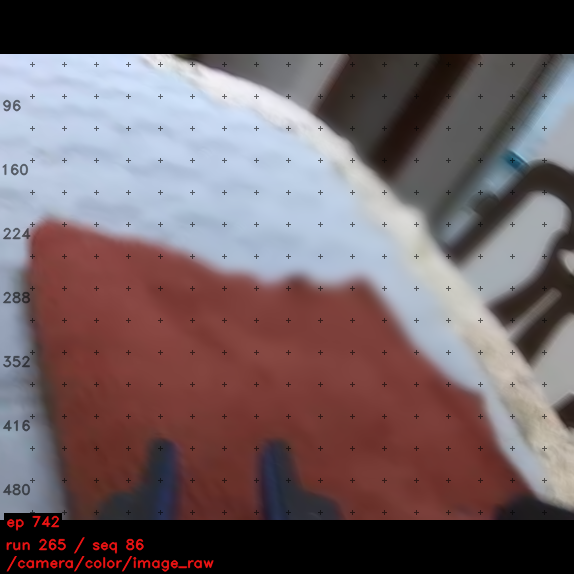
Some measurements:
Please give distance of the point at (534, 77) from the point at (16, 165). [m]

2.953

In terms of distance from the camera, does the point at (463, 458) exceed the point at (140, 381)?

Yes.

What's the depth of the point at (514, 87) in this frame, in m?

2.550

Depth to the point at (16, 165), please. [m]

0.249

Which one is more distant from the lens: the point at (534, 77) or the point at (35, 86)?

point at (534, 77)

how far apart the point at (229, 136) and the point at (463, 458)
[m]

0.330

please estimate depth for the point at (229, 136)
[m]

0.434

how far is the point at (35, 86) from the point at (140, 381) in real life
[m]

0.293

